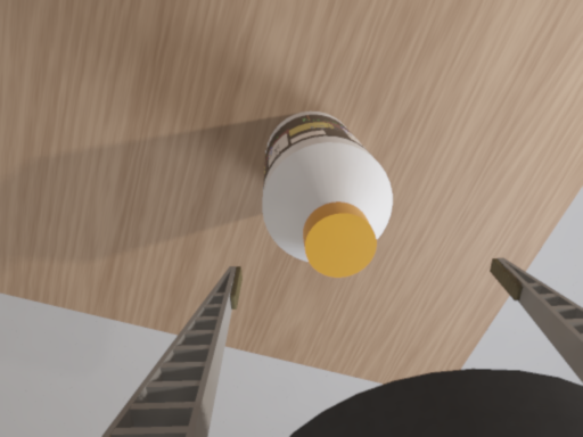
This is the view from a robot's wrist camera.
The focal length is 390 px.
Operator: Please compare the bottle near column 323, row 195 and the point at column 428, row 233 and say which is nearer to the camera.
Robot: The bottle near column 323, row 195.
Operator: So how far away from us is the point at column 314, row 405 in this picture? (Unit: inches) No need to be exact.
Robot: 63 in.
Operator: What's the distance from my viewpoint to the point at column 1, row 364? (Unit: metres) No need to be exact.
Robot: 1.45 m.
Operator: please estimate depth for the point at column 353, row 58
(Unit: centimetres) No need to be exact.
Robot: 27 cm.
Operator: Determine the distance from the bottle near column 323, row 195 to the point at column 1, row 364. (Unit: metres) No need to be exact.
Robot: 1.76 m.
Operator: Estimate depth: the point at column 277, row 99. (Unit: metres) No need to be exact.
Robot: 0.28 m.
